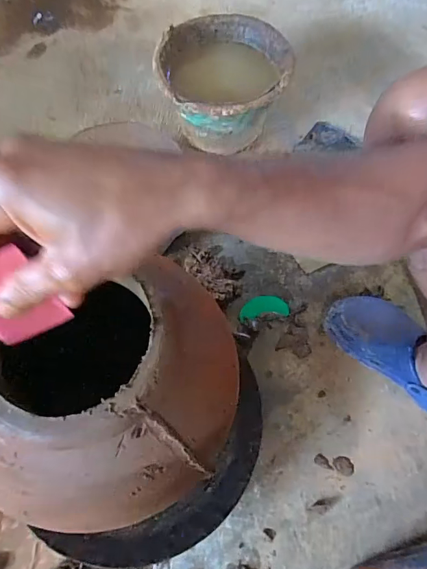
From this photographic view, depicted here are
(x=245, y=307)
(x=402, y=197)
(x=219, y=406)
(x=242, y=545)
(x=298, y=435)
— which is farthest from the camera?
(x=245, y=307)

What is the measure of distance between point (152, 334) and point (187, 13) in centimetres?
106.1

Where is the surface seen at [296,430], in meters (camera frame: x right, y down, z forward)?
(0.125, 0.221, 0.634)

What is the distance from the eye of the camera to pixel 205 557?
0.562 meters

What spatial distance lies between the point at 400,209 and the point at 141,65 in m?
0.868

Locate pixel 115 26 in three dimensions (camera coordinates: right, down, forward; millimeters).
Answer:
(-242, -641, 1039)

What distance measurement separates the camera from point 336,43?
96.0cm

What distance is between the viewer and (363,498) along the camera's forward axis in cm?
59.7

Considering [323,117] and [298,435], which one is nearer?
[298,435]

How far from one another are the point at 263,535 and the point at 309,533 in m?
0.063

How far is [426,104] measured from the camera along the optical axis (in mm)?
374

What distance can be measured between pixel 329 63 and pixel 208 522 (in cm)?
93.0

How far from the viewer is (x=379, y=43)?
0.972m

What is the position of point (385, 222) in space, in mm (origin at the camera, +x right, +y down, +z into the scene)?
(120, -43, 293)

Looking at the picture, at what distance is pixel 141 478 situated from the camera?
0.973 feet

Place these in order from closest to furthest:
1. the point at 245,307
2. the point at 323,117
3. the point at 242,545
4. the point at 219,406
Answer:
1. the point at 219,406
2. the point at 242,545
3. the point at 245,307
4. the point at 323,117

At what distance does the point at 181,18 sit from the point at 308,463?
106.1 centimetres

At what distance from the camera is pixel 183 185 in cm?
22.2

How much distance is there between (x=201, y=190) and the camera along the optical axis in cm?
22.6

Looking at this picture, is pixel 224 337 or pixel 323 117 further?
pixel 323 117

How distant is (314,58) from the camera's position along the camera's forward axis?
0.923 metres

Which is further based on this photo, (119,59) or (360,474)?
(119,59)

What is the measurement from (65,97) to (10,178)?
86.8 centimetres
